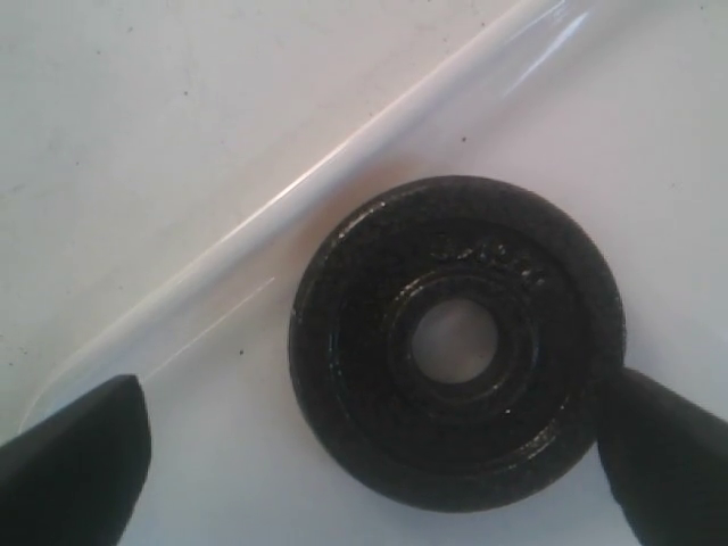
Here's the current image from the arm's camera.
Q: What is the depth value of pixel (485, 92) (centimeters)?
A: That's 15.6 cm.
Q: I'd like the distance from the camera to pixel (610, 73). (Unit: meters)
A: That's 0.159 m.
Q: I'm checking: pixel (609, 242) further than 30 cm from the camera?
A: no
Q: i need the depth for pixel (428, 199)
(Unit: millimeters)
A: The depth is 136 mm.
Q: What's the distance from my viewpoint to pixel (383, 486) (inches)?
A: Roughly 5.4 in.
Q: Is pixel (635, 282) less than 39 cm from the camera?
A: yes
